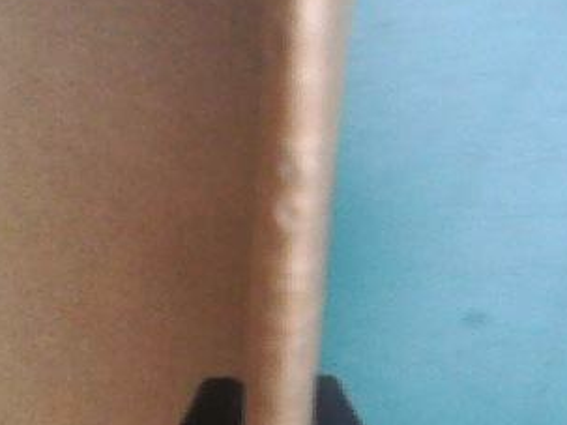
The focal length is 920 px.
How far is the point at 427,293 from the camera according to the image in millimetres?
233

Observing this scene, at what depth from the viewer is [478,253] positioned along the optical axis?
23.2cm

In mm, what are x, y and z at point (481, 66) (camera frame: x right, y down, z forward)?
(48, -35, 224)

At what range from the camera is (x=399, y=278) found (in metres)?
0.23

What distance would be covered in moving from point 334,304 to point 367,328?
0.035 ft

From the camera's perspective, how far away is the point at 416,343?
23.5cm

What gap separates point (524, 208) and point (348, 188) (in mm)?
44

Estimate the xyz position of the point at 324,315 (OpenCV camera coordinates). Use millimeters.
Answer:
(10, 26, 233)

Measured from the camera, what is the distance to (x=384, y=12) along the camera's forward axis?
22.1 cm

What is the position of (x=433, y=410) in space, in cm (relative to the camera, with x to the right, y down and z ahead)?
(3.8, 5.1, 23.8)

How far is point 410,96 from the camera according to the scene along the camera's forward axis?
0.23 meters

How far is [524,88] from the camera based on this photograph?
22.5 centimetres

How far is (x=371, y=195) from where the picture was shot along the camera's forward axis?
0.23 m

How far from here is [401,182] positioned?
22.8 cm

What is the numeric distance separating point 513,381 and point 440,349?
0.02 meters
